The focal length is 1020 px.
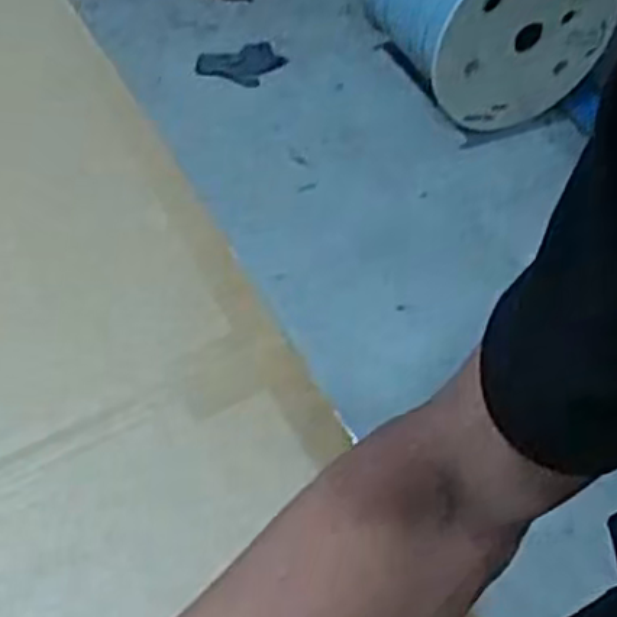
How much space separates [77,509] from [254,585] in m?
0.15

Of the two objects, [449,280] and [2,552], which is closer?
[2,552]

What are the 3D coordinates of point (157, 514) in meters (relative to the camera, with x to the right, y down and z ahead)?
(-0.076, 0.103, 0.507)

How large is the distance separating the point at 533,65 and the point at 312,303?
56.4cm

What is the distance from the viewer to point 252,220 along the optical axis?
5.346 feet

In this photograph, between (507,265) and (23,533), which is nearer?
(23,533)

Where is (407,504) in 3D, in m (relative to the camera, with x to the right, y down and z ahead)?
(0.040, 0.079, 0.413)

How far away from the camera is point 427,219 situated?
1.65 metres

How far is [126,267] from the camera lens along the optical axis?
59.1cm

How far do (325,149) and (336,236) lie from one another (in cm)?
17.9

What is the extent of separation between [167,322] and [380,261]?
104.1 centimetres

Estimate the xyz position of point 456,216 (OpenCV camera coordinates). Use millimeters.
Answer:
(237, -147, 1638)

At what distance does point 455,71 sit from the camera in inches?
65.21

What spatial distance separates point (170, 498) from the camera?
1.677 feet

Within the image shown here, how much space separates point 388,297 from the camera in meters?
1.54

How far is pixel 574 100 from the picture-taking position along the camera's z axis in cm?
177.5

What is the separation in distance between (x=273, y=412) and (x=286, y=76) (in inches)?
56.38

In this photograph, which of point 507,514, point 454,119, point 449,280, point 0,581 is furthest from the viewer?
point 454,119

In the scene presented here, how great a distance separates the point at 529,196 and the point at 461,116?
19.8 centimetres

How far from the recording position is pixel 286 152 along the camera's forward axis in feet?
5.61

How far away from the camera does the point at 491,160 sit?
1.73 m

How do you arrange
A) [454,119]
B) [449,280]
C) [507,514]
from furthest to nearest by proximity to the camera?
[454,119]
[449,280]
[507,514]

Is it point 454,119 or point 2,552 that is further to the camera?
point 454,119
